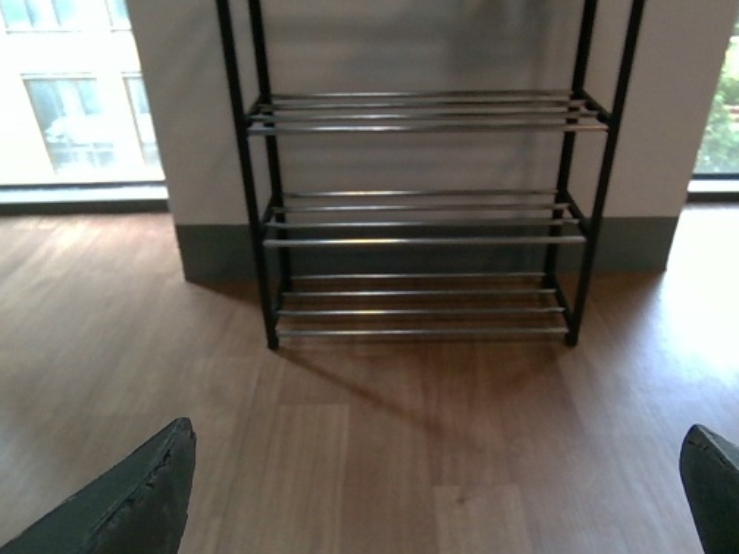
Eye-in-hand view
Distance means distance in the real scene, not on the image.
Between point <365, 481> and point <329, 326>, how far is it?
It comes to 13.8in.

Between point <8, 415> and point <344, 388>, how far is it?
It comes to 19.6in.

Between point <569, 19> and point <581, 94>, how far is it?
It comes to 4.5in.

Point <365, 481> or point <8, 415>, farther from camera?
That's point <8, 415>.

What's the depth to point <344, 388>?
I'd say 35.6in.

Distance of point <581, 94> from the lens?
It's about 37.7in away.

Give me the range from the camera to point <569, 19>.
Point <569, 19> sits about 36.5in away.

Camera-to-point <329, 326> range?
Its depth is about 41.1in.

